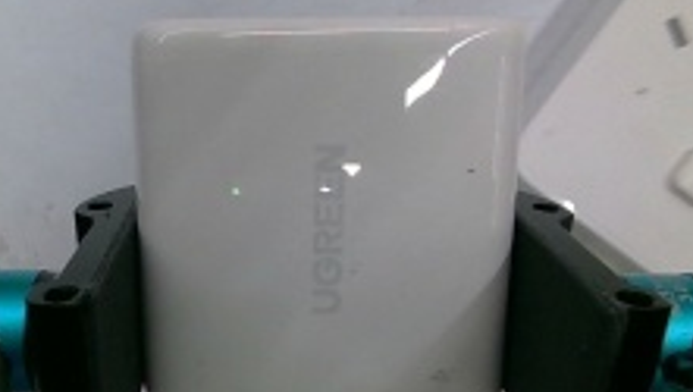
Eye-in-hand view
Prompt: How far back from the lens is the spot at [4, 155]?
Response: 20.7 cm.

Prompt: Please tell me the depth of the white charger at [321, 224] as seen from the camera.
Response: 9.1 cm.

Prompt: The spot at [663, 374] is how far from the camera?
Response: 8.4 cm.

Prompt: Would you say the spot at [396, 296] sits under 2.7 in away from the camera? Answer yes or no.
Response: No.

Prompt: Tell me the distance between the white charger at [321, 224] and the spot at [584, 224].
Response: 11.5 cm.

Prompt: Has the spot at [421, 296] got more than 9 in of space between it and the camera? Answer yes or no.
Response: No.

